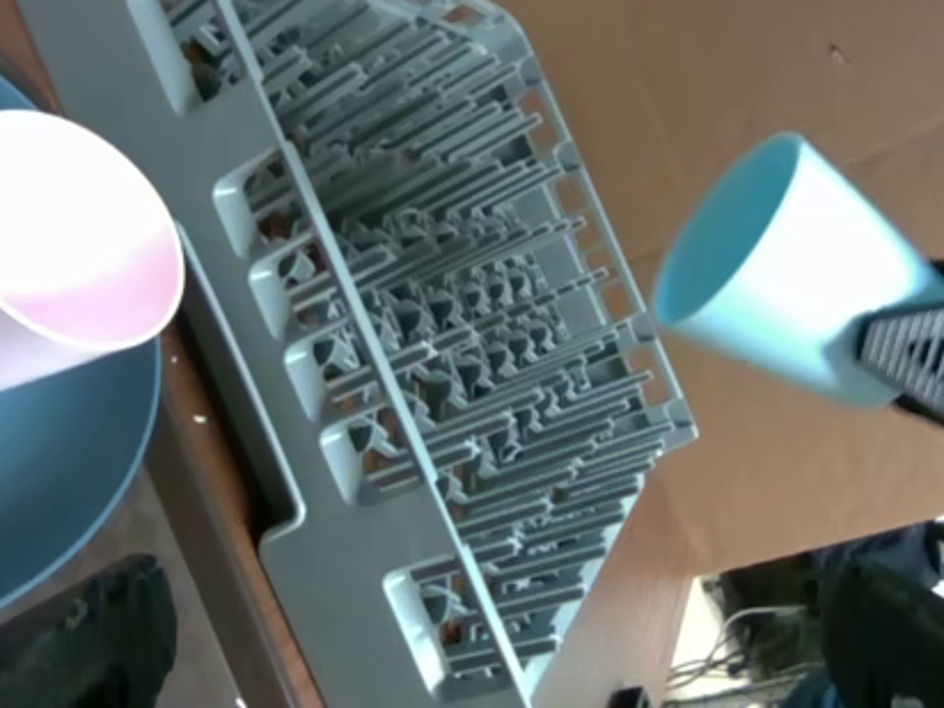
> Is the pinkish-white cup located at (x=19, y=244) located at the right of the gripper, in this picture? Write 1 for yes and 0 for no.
0
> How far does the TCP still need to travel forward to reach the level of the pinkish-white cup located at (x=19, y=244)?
15.7 centimetres
